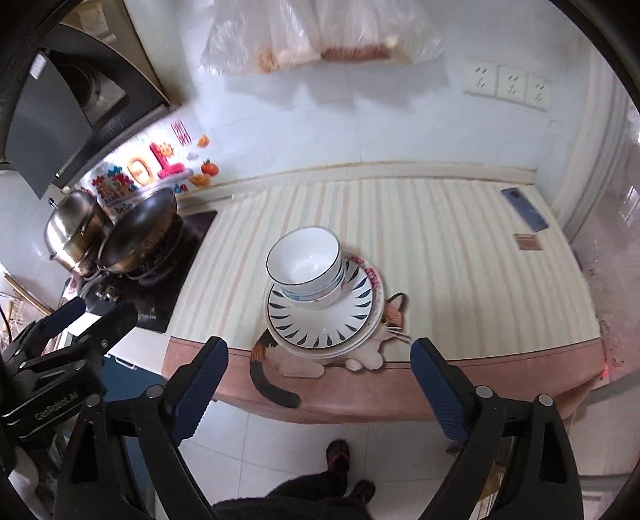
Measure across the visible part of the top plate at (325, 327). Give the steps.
Physical size ≈ 17.8 cm
Edge pixels: (270, 328), (372, 290)
Apparent size = √((372 − 270)² + (328 − 290)²) = 109 px
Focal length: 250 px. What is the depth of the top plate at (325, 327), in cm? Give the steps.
Depth = focal length × physical size / apparent size = 250 × 17.8 / 109 = 40.8 cm
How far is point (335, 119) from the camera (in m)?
0.501
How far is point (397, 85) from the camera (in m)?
0.401
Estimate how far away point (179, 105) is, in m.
0.426
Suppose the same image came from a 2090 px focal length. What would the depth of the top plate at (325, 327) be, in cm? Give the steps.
Depth = focal length × physical size / apparent size = 2090 × 17.8 / 109 = 341.3 cm
